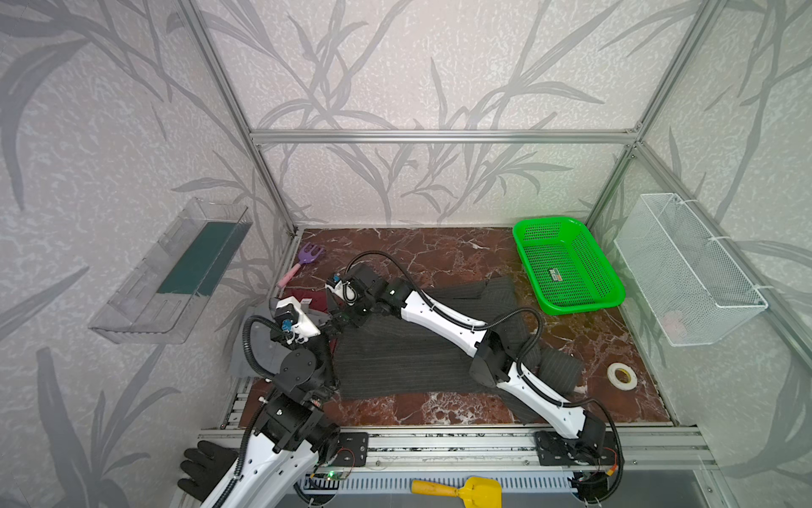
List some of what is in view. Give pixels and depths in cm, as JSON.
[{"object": "purple pink toy rake", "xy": [306, 256], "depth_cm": 114.7}, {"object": "white wire mesh basket", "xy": [693, 299], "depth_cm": 77.9}, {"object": "white tape roll", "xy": [614, 367], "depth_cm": 88.4}]
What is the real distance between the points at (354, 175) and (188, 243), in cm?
54.1
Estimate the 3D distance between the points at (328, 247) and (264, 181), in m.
0.313
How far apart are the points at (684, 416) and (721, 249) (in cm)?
47.0
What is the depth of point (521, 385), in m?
0.652
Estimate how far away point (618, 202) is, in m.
1.116
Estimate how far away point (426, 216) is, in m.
1.261
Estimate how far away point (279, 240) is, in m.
1.228
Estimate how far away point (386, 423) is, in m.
0.799
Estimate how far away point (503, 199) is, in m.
1.200
